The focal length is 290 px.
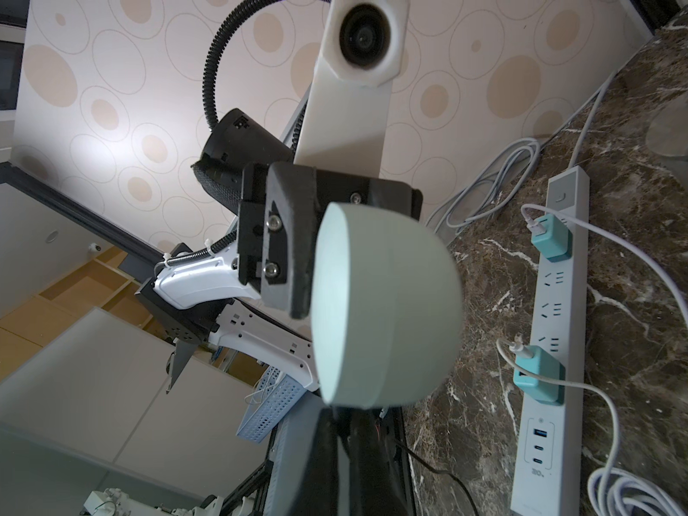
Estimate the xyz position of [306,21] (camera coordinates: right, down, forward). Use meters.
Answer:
(-0.071, -0.417, 0.542)

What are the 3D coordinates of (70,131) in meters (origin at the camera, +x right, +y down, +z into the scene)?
(-0.616, -0.264, 0.645)

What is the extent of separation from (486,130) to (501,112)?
0.04m

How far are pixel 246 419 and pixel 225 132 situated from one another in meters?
0.99

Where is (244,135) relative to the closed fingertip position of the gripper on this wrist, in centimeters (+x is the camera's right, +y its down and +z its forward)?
(-7.6, -13.7, 12.3)

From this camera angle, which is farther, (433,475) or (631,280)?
(433,475)

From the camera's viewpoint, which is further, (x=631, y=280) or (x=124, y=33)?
(x=124, y=33)

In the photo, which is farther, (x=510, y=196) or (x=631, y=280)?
(x=510, y=196)

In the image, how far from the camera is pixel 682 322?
270mm

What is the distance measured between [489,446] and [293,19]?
2.357 feet

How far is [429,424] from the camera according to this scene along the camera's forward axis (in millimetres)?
450

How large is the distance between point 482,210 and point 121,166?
0.83 m

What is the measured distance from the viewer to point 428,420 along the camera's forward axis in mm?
455

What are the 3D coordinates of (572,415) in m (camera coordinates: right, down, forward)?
(0.226, 0.145, 0.286)

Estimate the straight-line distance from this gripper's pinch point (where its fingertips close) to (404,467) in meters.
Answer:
0.44

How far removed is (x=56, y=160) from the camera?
0.68 metres

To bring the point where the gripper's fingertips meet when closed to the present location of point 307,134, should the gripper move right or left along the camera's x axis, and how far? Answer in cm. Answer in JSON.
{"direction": "left", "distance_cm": 1.9}

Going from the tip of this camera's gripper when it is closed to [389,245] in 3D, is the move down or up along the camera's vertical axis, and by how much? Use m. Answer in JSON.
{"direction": "up", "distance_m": 0.052}

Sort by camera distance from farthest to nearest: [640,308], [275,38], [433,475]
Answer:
[275,38] > [433,475] > [640,308]

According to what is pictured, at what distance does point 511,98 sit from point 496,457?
1.988ft

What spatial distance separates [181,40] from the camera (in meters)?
0.56

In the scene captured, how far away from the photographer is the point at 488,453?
35.4cm

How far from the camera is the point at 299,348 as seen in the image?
48.7cm

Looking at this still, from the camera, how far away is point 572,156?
18.54 inches

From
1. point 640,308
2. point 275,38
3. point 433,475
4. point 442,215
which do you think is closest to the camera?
point 640,308

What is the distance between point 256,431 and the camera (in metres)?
0.97

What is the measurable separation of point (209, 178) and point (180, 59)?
53.6 centimetres
